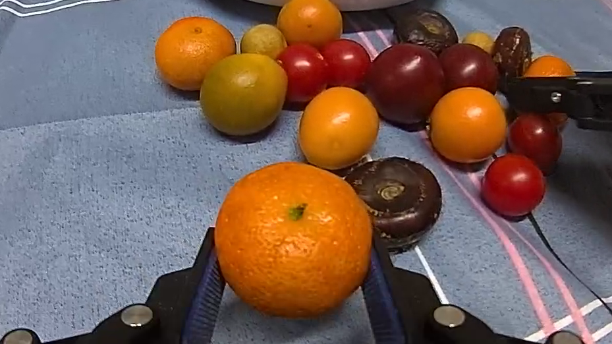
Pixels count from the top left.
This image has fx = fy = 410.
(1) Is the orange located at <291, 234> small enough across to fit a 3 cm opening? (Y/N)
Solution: N
